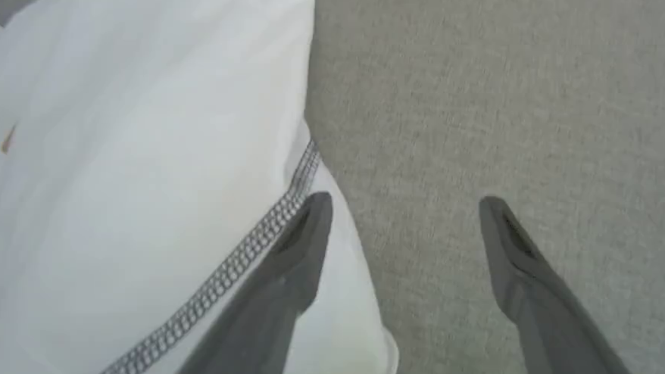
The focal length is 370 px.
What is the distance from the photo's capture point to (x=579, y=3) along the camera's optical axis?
184 mm

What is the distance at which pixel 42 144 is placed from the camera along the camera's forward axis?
0.558 ft

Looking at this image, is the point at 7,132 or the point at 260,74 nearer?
the point at 260,74

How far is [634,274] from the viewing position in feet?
0.433

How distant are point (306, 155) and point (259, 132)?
0.020 meters

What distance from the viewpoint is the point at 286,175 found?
146 millimetres

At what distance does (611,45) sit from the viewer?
0.171 meters

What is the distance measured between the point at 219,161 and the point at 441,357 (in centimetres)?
11.1

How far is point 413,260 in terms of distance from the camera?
0.486ft

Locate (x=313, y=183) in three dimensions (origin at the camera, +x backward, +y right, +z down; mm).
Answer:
(-147, -7, -1)

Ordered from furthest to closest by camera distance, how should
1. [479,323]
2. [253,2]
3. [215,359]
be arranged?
1. [253,2]
2. [479,323]
3. [215,359]

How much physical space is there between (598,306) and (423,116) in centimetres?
10.7

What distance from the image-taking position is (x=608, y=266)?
0.442 feet

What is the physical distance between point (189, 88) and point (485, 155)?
0.128m

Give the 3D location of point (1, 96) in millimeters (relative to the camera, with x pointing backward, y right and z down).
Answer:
(-203, -165, -45)

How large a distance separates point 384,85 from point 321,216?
101 mm

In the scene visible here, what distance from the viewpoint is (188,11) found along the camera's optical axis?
188mm

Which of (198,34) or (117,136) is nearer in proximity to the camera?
(117,136)

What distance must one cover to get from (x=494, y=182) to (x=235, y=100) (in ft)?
0.375

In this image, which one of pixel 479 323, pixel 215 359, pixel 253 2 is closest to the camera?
pixel 215 359

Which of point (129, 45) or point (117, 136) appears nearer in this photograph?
point (117, 136)

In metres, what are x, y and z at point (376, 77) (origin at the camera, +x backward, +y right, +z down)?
(-0.181, 0.022, -0.054)

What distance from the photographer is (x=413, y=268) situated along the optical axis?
147 millimetres
